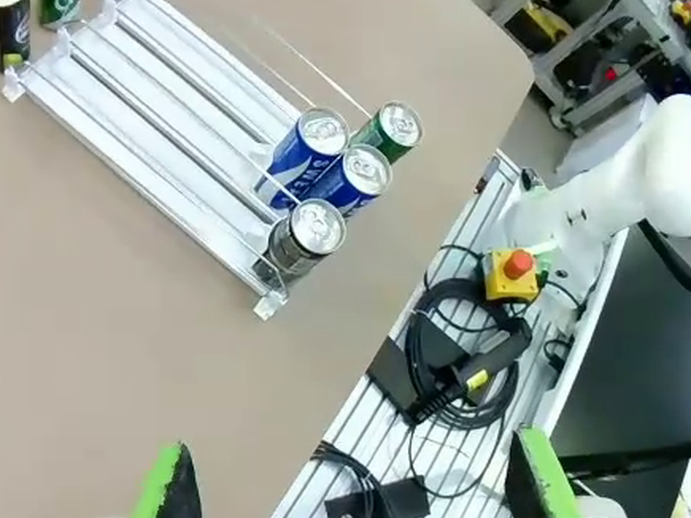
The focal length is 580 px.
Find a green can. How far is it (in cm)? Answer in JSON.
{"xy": [393, 131], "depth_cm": 54.9}
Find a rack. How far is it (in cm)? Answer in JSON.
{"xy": [162, 104], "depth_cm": 60.8}
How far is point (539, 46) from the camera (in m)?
2.154
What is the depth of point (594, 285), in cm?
100.8
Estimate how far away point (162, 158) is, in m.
0.591
